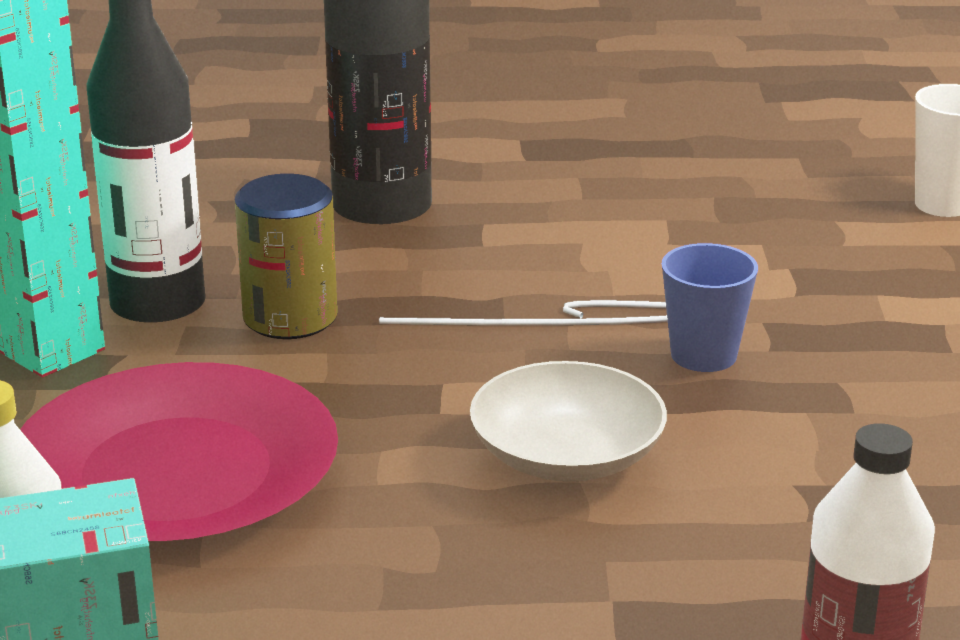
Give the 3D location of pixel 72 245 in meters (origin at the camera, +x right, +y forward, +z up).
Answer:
(-0.298, 1.403, 0.055)

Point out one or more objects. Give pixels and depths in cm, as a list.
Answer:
- can [286,255]: 143.6 cm

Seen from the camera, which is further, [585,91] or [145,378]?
[585,91]

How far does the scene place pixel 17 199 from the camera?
1.35 metres

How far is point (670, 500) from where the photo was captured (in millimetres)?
1287

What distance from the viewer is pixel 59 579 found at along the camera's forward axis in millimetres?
963

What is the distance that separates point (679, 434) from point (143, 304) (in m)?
0.43

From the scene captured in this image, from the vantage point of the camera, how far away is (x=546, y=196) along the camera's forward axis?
1.70m

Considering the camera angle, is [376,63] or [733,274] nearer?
[733,274]

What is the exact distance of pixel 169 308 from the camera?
4.911 feet

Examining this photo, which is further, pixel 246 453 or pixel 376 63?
pixel 376 63

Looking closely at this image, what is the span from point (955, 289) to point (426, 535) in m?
0.54

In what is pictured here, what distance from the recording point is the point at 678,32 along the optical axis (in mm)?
2054

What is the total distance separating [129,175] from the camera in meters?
1.44

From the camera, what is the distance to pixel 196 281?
4.946 ft

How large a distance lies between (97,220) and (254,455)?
414 millimetres

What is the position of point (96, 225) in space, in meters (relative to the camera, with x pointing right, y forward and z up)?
(-0.330, 1.648, 0.081)

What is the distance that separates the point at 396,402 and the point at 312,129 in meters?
0.51
